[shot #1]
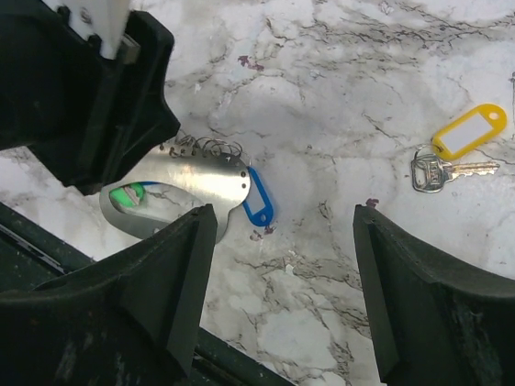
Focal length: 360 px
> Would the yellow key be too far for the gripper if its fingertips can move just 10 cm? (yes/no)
yes
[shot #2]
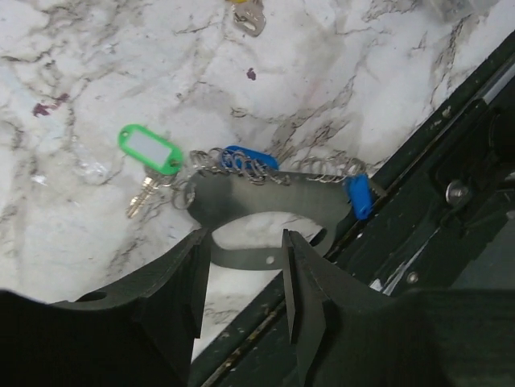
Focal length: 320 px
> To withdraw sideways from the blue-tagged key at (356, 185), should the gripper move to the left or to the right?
left
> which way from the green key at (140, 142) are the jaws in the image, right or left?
right
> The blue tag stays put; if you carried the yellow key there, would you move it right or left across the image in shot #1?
left
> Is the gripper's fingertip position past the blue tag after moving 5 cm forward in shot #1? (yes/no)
no
